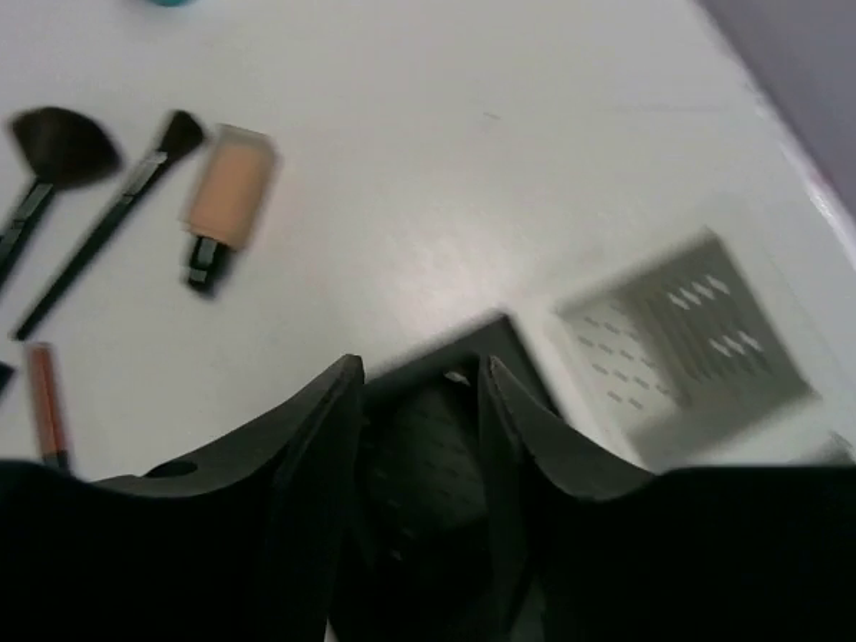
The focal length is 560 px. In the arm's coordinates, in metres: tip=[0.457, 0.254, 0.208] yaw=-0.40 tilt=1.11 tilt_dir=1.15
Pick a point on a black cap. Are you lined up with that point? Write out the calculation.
Black cap: at (208, 258)
Going straight down, the gripper lands at: (419, 388)
Offset right in the picture ≈ -0.124 m
Offset up in the picture ≈ 0.081 m
Picture right, in the arm's axes = (cos(yaw), sin(yaw)) = (cos(-0.40), sin(-0.40)) = (0.921, -0.389)
Picture up, in the arm's axes = (-sin(yaw), cos(yaw)) = (0.389, 0.921)
Move = offset right × picture right + offset up × picture up = -0.124 × (0.921, -0.389) + 0.081 × (0.389, 0.921) = (-0.083, 0.123) m
Goal = tip + move = (0.457, 0.254) + (-0.083, 0.123) = (0.374, 0.377) m
Length of the move = √((-0.083)² + 0.123²) = 0.148 m
Lined up (within 0.02 m)? 0.148 ≥ 0.02, so no
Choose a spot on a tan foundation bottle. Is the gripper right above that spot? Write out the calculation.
Tan foundation bottle: at (228, 201)
Going straight down, the gripper lands at: (419, 388)
Offset right in the picture ≈ -0.111 m
Offset up in the picture ≈ 0.111 m
Picture right, in the arm's axes = (cos(yaw), sin(yaw)) = (cos(-0.40), sin(-0.40)) = (0.921, -0.389)
Picture up, in the arm's axes = (-sin(yaw), cos(yaw)) = (0.389, 0.921)
Move = offset right × picture right + offset up × picture up = -0.111 × (0.921, -0.389) + 0.111 × (0.389, 0.921) = (-0.059, 0.145) m
Goal = tip + move = (0.457, 0.254) + (-0.059, 0.145) = (0.398, 0.399) m
Length of the move = √((-0.059)² + 0.145²) = 0.157 m
Lined up (within 0.02 m)? 0.157 ≥ 0.02, so no
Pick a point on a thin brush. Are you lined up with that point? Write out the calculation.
Thin brush: at (182, 133)
Going straight down, the gripper lands at: (419, 388)
Offset right in the picture ≈ -0.153 m
Offset up in the picture ≈ 0.167 m
Picture right, in the arm's axes = (cos(yaw), sin(yaw)) = (cos(-0.40), sin(-0.40)) = (0.921, -0.389)
Picture up, in the arm's axes = (-sin(yaw), cos(yaw)) = (0.389, 0.921)
Move = offset right × picture right + offset up × picture up = -0.153 × (0.921, -0.389) + 0.167 × (0.389, 0.921) = (-0.076, 0.213) m
Goal = tip + move = (0.457, 0.254) + (-0.076, 0.213) = (0.381, 0.467) m
Length of the move = √((-0.076)² + 0.213²) = 0.226 m
Lined up (within 0.02 m)? 0.226 ≥ 0.02, so no
